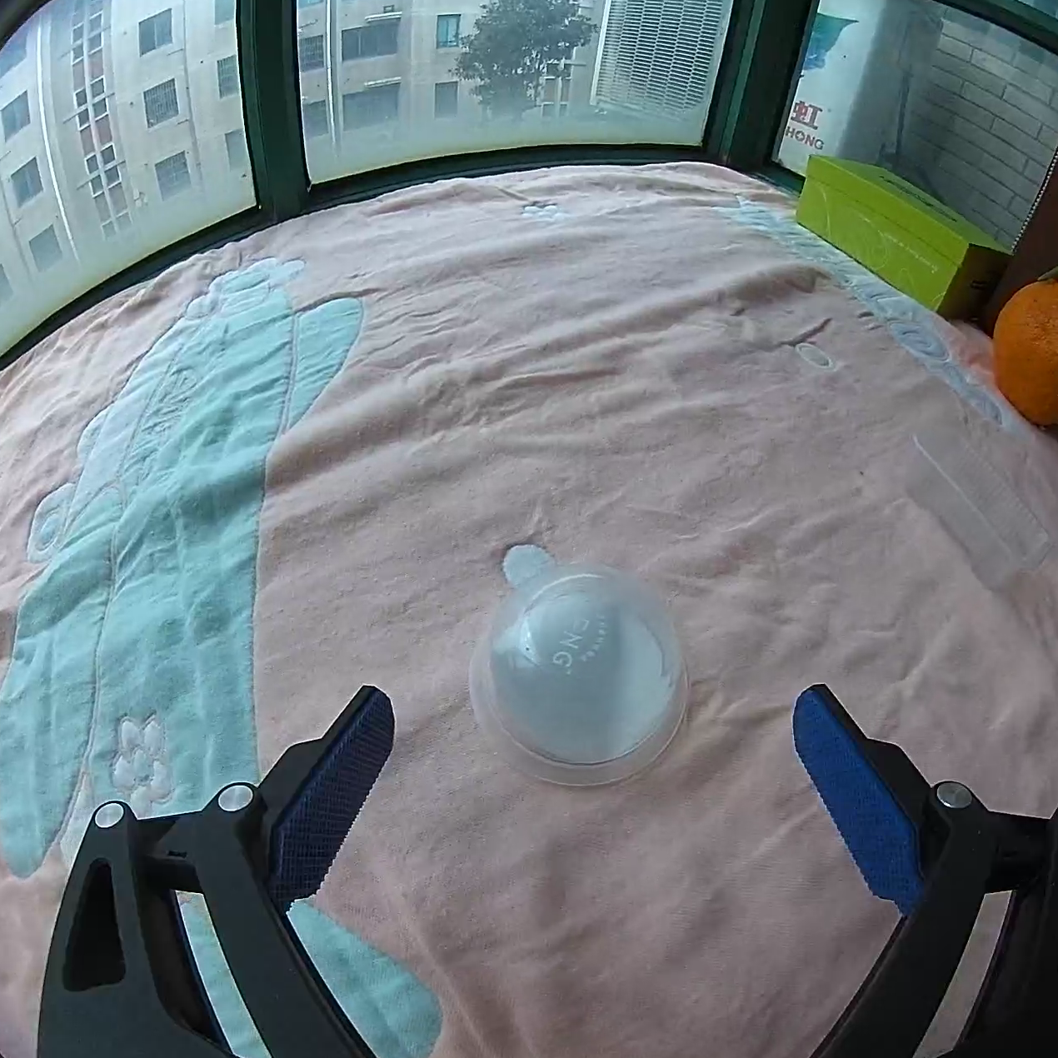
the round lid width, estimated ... 2.7 in
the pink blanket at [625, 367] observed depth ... 9.8 in
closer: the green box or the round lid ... the round lid
